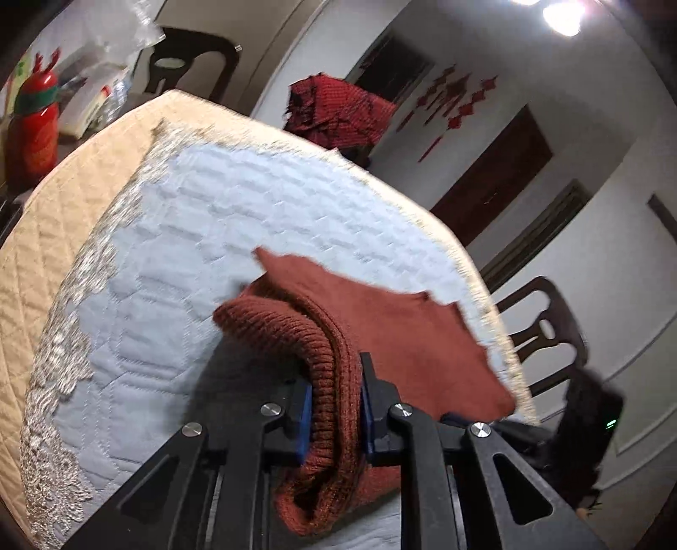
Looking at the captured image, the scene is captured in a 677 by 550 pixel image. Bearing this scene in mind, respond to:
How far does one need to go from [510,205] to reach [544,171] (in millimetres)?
694

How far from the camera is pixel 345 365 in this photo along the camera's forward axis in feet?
0.330

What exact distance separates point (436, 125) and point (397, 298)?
318.9 centimetres

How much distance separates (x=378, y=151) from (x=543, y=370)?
142.35 inches

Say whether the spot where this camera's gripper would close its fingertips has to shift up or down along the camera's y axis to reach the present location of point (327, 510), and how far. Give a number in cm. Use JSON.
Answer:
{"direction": "down", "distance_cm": 4.9}

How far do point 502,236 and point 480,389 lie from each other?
10.514 ft

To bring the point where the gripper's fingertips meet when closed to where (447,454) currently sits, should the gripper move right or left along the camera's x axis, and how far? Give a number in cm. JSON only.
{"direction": "right", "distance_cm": 3.5}

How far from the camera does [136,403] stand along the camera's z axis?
0.108 meters

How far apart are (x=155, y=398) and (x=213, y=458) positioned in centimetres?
9.2

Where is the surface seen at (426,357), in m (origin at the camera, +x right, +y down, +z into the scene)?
(0.096, 0.069, 0.255)

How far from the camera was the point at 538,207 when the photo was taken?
2279 millimetres

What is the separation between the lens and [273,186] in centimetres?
33.2

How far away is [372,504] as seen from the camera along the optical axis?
14.1 centimetres

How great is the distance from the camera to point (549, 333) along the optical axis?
0.689 m

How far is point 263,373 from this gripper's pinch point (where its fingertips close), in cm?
6.8

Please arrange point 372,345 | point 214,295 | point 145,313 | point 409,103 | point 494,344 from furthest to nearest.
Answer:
point 409,103
point 494,344
point 372,345
point 214,295
point 145,313

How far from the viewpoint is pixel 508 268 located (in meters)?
2.625

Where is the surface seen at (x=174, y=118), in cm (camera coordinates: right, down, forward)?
(-28.1, -30.3, 32.0)

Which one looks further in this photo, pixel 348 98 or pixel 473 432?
pixel 348 98

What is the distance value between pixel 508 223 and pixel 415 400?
10.943 feet

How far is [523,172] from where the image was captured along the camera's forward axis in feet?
7.437

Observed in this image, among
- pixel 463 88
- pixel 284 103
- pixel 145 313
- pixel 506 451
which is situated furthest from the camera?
pixel 463 88

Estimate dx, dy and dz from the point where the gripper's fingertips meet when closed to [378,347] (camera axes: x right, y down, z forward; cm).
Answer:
(3.9, 1.6, 9.8)

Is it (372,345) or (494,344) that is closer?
(372,345)

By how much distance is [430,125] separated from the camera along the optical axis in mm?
2588

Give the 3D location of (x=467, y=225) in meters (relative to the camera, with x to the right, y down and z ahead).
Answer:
(1.672, -0.819, 2.902)

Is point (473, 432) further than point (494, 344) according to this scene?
No
